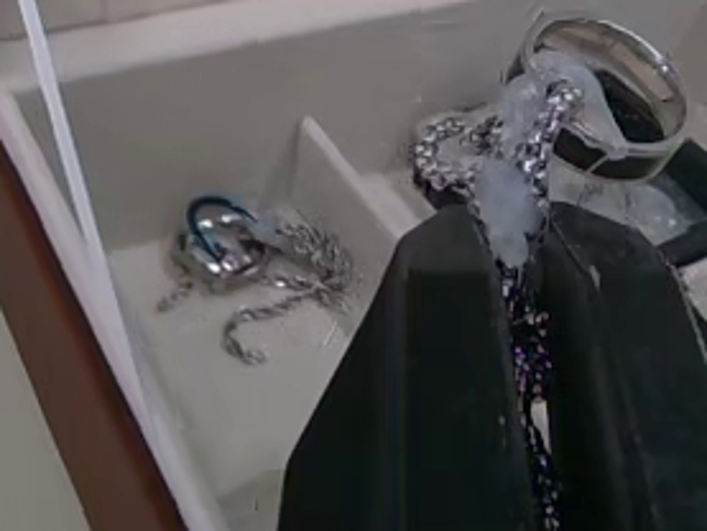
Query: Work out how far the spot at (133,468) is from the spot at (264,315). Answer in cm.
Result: around 8.0 cm
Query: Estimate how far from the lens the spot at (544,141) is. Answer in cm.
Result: around 11.8 cm
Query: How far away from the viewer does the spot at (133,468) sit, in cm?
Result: around 15.3 cm
